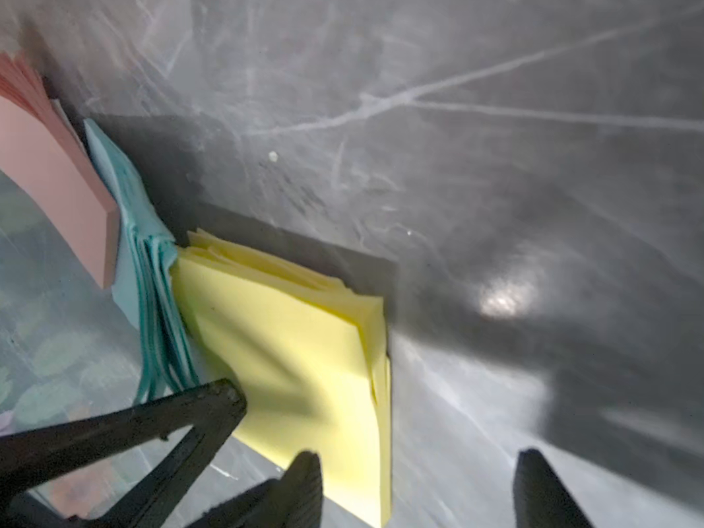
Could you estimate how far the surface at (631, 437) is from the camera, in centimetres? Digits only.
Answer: 8.8
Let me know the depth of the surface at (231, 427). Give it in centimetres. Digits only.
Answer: 15.9
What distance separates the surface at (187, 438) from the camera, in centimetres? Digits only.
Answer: 15.3
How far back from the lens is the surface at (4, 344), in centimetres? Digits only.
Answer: 33.9
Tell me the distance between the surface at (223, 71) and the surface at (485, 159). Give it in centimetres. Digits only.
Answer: 7.8
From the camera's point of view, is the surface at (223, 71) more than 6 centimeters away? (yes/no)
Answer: yes
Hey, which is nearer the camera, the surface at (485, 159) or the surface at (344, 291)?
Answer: surface at (485, 159)
